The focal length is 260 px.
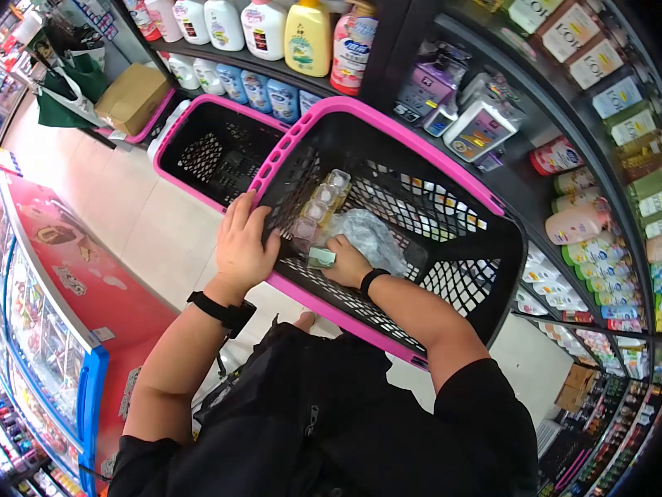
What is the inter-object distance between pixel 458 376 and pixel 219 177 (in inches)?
51.70

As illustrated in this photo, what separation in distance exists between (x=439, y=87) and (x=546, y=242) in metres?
0.542

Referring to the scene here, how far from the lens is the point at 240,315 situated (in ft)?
1.273

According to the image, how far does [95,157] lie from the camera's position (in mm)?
1072

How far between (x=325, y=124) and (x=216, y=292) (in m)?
0.384

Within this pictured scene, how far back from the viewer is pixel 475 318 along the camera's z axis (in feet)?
1.716

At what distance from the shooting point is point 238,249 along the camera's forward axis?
35.7 cm

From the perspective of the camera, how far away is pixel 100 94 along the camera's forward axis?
603 mm

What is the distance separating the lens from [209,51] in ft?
1.788

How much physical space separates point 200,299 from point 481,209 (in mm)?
572

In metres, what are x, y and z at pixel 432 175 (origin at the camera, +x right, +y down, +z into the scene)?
(0.217, -0.152, 0.493)

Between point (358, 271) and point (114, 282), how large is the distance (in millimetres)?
1169

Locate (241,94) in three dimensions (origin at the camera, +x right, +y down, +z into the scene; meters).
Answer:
(-0.320, -0.564, 0.769)

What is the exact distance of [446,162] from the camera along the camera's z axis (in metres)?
0.443

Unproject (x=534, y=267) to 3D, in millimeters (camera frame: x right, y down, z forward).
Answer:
(810, 76, 768)

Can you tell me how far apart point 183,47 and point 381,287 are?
3.170ft

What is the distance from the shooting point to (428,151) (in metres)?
0.441

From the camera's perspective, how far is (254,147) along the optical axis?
3.385 ft
